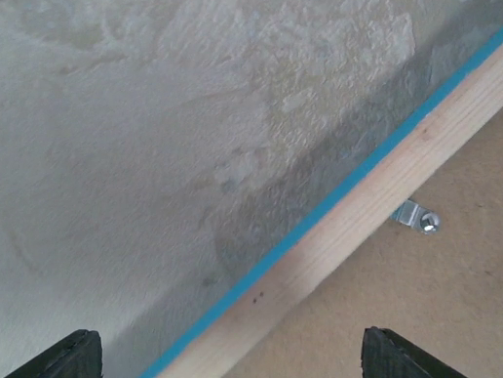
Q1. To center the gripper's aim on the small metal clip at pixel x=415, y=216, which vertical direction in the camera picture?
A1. Up

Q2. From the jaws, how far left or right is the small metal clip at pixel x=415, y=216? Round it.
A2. 6 centimeters right

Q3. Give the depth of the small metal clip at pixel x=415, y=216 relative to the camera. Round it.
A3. Roughly 13 centimeters

